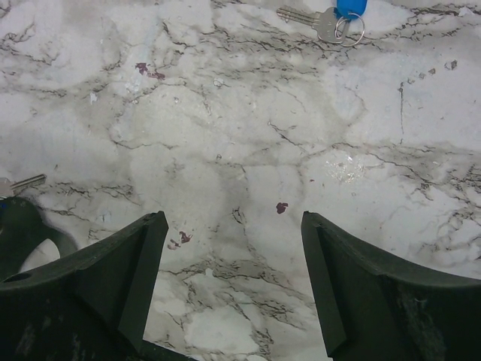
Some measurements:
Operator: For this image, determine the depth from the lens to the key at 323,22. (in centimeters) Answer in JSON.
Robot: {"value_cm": 21.2}
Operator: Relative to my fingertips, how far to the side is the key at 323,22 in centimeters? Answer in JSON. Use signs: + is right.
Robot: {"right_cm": 6.5}
